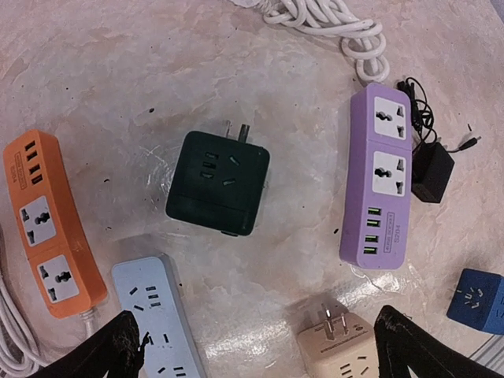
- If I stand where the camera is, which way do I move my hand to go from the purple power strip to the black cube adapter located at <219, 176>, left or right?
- left
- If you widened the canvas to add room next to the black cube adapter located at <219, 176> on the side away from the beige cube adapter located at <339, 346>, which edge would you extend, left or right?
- left
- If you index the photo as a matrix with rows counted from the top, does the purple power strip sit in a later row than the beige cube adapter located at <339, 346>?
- no
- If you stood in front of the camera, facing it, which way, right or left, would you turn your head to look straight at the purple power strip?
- left
